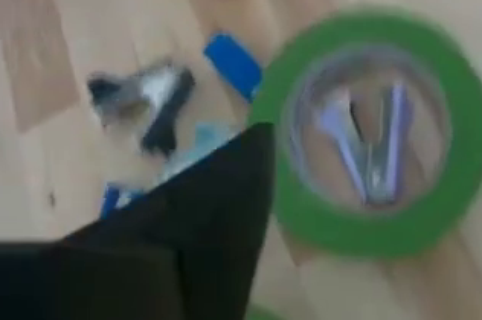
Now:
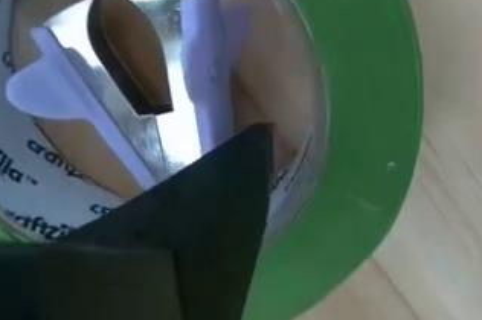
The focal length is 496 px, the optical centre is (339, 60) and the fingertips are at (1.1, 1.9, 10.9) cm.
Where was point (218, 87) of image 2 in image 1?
[400, 132]
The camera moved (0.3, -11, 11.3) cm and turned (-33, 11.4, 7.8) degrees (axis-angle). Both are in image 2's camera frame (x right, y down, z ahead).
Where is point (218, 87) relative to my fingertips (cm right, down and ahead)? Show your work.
In image 1: (400, 132)
Lens distortion: small
Corrected for the turn = (400, 132) rotated by (33, -11.4, -7.8) degrees = (288, -171)
Parallax in y = -171 - 87 = -258 px
Pixels from centre = -171 - 60 = -231 px
Depth = (focal length * move down - pixels from centre * move ahead) / parallax = (496 * (-11) - (-231) * 11.3) / (-258) = (-5456 - (-2610.3)) / (-258) = -2845.7 / (-258) = 11.0 cm
Right of the camera = (x - centre x) * depth / focal length = (218 - 339) * 11.0 / 496 = -2.7 cm
Down from the camera = (y - centre y) * depth / focal length = (87 - 60) * 11.0 / 496 = 0.6 cm
From the fingertips = (right, down, depth) - fingertips = (-2.7, 0.6, 11.0) - (1.1, 1.9, 10.9) = (-3.8, -1.3, 0.1) cm
Would the fingertips close on that exact spot? maybe
